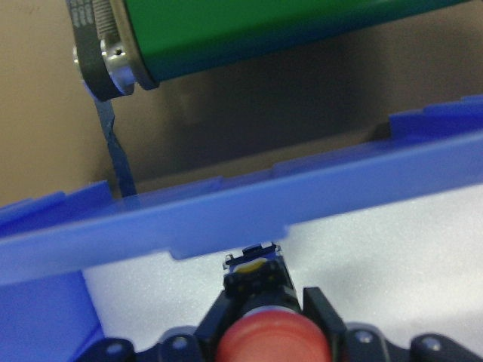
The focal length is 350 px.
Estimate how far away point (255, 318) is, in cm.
11.9
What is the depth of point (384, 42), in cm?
20.5
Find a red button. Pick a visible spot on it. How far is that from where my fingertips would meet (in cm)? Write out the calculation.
Where the fingertips would meet: pixel (268, 307), depth ≈ 16.0 cm
Red button: pixel (272, 335), depth ≈ 11.1 cm
Ahead = object depth − fingertip depth = 11.1 − 16.0 = -4.9 cm
Right of the fingertips ≈ -0.2 cm
Down from the fingertips ≈ -0.9 cm
Straight-line distance = √(ahead² + right² + down²) = √((-4.9)² + (-0.2)² + (-0.9)²) = 5.0 cm
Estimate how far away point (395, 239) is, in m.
0.195
